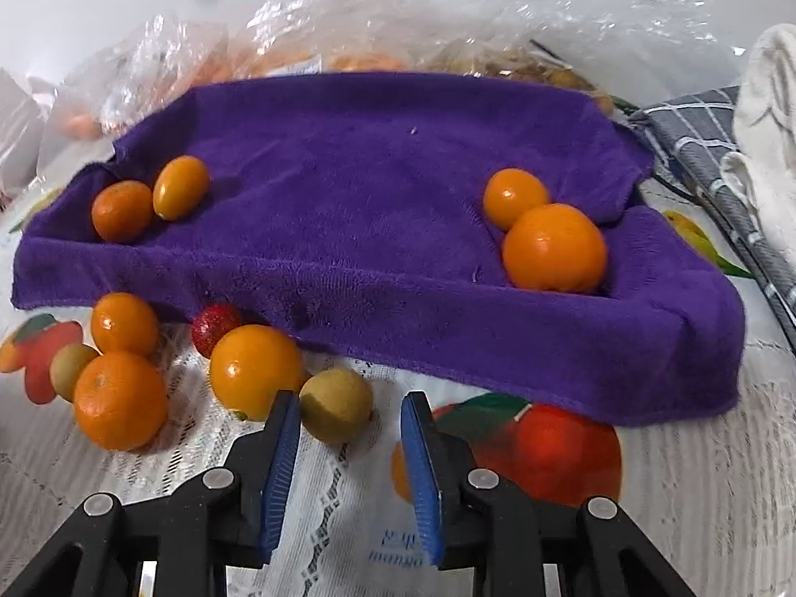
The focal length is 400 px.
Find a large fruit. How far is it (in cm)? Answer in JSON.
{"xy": [257, 362], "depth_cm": 12.7}
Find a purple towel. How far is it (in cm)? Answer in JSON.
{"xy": [340, 223], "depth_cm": 20.0}
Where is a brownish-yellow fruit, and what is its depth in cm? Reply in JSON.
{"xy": [69, 362], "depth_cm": 14.0}
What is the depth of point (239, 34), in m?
0.32
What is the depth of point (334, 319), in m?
0.14
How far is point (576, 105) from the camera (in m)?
0.22
